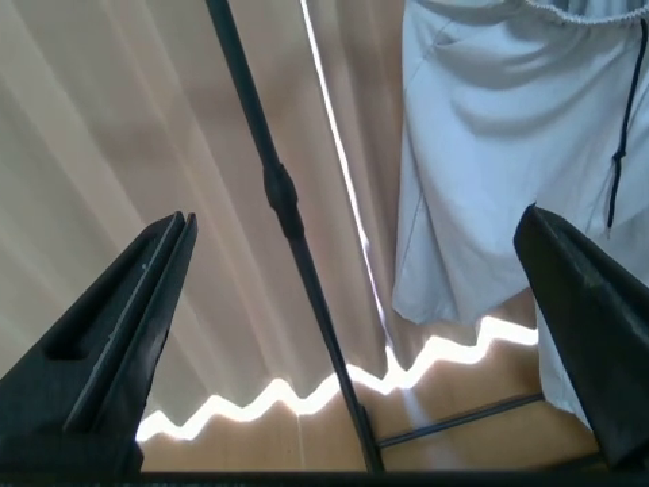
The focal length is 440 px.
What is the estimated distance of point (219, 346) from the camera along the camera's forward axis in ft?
3.678

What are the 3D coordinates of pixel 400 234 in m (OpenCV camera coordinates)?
(0.138, -0.017, 0.814)

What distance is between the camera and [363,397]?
1.193 metres

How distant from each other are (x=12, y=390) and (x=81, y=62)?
71.2cm

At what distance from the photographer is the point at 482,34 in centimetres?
50.9

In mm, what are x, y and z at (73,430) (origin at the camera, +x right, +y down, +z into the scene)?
(-50, 38, 89)

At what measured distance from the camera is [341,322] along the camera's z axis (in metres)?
1.089

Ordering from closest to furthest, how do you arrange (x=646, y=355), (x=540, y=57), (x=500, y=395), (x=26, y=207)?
(x=646, y=355)
(x=540, y=57)
(x=26, y=207)
(x=500, y=395)

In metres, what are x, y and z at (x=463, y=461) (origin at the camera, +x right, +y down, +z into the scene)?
(0.314, 0.496, 1.010)

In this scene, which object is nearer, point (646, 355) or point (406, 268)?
point (646, 355)

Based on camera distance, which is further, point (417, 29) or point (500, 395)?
point (500, 395)

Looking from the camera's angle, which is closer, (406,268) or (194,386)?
(406,268)

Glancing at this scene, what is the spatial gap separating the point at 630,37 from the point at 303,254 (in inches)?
15.93

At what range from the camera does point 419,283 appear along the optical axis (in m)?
0.873

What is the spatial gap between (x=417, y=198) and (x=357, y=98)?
193 millimetres

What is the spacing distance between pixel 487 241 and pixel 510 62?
260 mm

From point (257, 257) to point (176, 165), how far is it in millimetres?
240

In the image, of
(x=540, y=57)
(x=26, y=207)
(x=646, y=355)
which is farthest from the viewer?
(x=26, y=207)

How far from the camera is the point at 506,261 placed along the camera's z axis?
0.665 metres

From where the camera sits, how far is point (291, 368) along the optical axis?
1.176 metres

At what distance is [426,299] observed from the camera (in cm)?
90.4

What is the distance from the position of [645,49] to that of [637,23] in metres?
0.026

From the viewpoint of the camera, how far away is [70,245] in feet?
2.839
